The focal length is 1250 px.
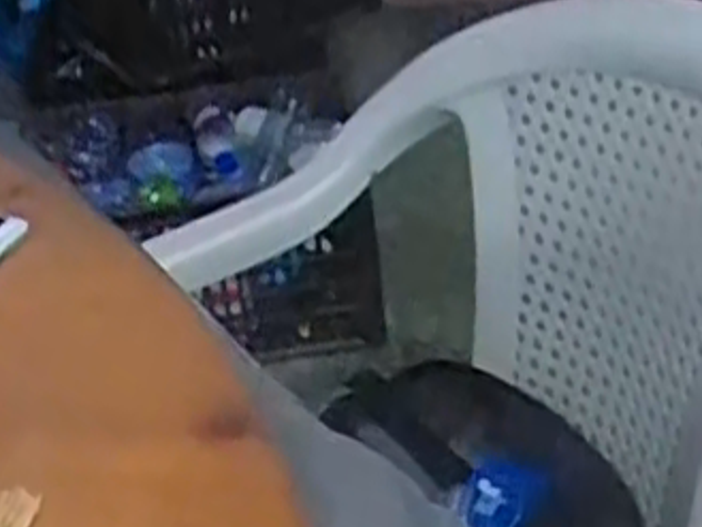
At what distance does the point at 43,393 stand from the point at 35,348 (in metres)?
0.034

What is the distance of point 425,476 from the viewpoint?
98.3 cm

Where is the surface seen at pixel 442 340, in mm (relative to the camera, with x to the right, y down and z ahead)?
(121, 102, 1653)

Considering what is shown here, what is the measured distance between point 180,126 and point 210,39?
12.8 centimetres

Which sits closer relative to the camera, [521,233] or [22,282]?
[22,282]

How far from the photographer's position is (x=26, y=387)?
55.7 cm

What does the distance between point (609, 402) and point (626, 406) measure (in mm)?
14

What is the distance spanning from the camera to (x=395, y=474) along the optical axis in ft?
1.863

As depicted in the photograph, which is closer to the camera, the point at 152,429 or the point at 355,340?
the point at 152,429

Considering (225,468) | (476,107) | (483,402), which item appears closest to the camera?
(225,468)

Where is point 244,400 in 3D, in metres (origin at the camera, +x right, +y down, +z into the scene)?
(-0.046, 0.059, 0.536)

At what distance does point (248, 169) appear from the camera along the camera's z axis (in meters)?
1.550

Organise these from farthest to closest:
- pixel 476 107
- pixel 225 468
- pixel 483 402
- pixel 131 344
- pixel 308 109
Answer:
1. pixel 308 109
2. pixel 483 402
3. pixel 476 107
4. pixel 131 344
5. pixel 225 468

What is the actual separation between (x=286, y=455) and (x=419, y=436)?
0.474m

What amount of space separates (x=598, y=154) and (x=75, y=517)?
0.486 m

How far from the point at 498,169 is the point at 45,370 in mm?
419

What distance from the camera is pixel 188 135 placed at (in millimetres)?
1573

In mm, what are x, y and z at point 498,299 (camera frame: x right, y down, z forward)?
(113, 28, 959)

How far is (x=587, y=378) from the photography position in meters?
0.914

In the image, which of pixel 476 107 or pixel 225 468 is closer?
pixel 225 468

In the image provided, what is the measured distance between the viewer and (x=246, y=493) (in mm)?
490

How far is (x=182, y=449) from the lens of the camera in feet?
1.687

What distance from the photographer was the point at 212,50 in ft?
5.339
